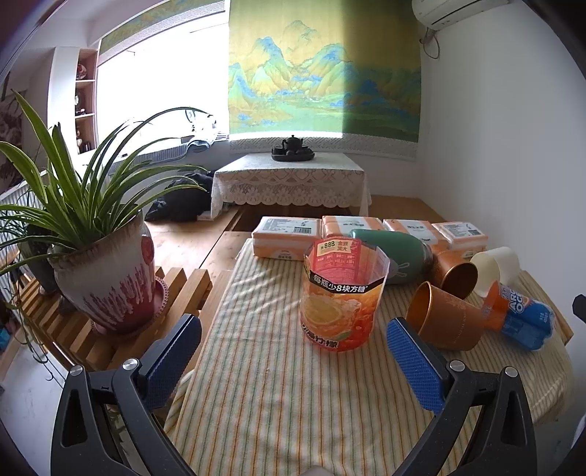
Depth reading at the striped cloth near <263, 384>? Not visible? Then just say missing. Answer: 7 inches
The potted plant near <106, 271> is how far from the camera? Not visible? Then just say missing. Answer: 7 inches
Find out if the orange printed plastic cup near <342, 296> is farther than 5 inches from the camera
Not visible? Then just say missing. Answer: Yep
